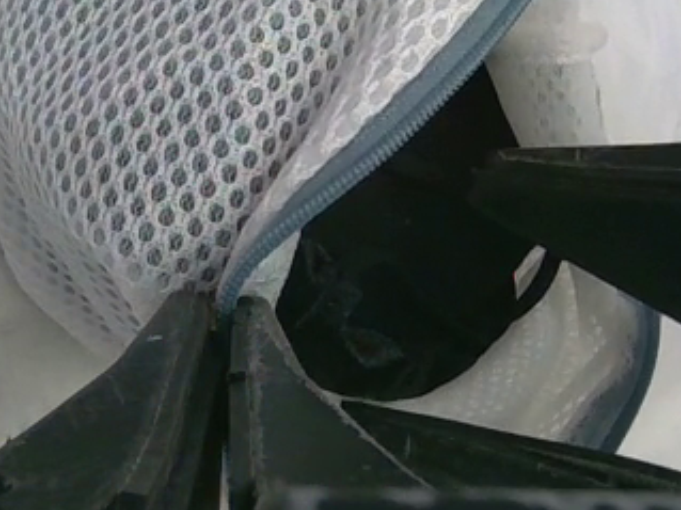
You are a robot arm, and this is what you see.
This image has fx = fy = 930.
Question: Depth to the spot at pixel x=517, y=380, please. Measure in cm. A rough figure will do. Just the number.
Answer: 23

Question: depth of the spot at pixel x=323, y=432
Measure in cm. A rough figure will do. Just the number.
Answer: 9

Question: Work out which of the spot at pixel x=146, y=417 and the spot at pixel x=447, y=52 is closer to the camera.
Answer: spot at pixel x=146, y=417

